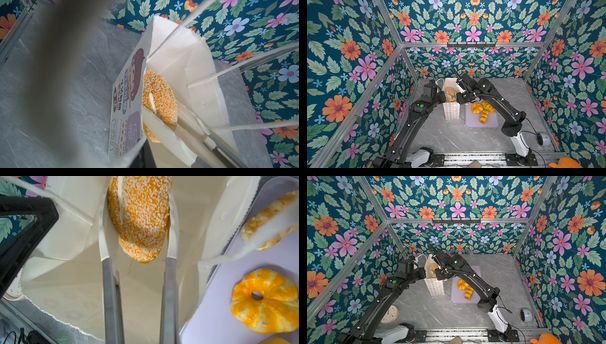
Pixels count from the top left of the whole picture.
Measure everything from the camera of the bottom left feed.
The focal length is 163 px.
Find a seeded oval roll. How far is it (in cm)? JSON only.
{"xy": [142, 198], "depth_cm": 13.6}
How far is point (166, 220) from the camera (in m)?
0.15
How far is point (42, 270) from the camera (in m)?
0.14
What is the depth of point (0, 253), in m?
0.12
